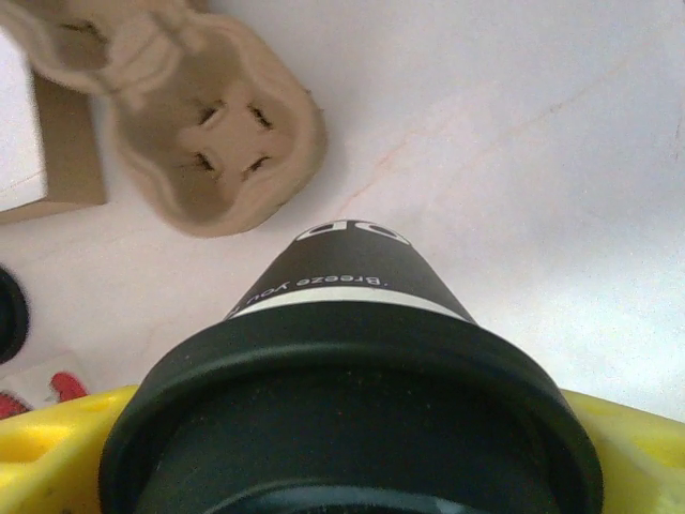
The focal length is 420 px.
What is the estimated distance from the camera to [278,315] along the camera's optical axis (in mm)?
65

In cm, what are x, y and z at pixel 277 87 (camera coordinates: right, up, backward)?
(-3.2, 8.8, -21.7)

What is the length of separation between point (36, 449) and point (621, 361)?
317 millimetres

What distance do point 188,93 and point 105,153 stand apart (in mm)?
115

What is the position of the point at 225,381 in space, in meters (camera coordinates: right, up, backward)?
(-0.017, -0.018, -0.061)

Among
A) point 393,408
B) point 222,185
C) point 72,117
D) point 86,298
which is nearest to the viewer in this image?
point 393,408

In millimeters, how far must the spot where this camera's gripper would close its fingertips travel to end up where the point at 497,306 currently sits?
218

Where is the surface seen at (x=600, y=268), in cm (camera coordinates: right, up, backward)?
(17.1, -0.7, -27.4)

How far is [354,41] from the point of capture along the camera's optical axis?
0.928 ft

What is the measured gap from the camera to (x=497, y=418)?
0.201 feet

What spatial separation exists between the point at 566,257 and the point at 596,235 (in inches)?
0.92

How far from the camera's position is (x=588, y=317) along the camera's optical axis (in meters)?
0.278

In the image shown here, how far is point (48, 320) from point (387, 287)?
0.353m

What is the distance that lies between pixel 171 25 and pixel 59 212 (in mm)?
177

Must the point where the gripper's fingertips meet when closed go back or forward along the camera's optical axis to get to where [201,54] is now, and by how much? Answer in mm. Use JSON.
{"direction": "forward", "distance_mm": 130}

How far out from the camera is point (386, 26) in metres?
0.279

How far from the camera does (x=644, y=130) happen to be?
0.264m

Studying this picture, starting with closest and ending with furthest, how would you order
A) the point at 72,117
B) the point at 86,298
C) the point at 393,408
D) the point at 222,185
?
1. the point at 393,408
2. the point at 222,185
3. the point at 72,117
4. the point at 86,298

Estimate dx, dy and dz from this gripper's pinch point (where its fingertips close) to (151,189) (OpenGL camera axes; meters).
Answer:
(-0.105, 0.071, -0.136)

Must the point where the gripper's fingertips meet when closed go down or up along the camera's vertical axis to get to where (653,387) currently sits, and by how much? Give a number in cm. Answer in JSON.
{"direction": "down", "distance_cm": 5.3}

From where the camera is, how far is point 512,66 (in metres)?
0.271

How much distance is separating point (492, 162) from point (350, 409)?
10.16 inches

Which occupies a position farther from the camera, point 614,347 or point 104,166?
point 104,166

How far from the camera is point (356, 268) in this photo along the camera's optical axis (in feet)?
0.287

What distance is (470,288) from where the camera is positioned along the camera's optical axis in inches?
11.27

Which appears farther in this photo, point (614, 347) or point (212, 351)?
point (614, 347)
